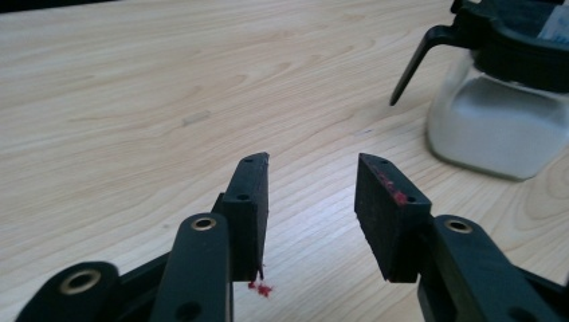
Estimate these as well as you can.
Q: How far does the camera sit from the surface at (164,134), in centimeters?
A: 20.6 centimeters.
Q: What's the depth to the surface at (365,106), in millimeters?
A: 244 millimeters.
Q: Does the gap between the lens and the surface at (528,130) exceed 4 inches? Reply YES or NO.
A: YES.
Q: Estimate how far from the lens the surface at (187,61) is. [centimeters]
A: 27.8 centimeters.
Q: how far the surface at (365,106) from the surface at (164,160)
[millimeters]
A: 162 millimeters.
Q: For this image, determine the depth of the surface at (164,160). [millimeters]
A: 190 millimeters.
